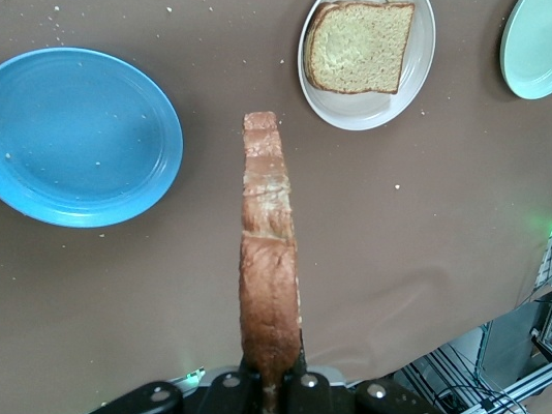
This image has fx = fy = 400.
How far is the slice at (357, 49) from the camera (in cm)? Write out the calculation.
Real size ≈ 10.7 cm
Opposite edges: (357, 92), (359, 1)
Size in the image = √((359 − 357)² + (92 − 1)²) = 91 px
Distance = focal length × real size / size in the image = 400 × 10.7 / 91 = 47.0 cm
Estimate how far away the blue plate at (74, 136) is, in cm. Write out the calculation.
Real size ≈ 19.2 cm
Opposite edges: (75, 49), (75, 226)
Size in the image = 226 − 49 = 177 px
Distance = focal length × real size / size in the image = 400 × 19.2 / 177 = 43.4 cm
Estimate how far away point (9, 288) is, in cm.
47.5
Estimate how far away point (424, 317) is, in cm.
87.5
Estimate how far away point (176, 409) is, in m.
0.107
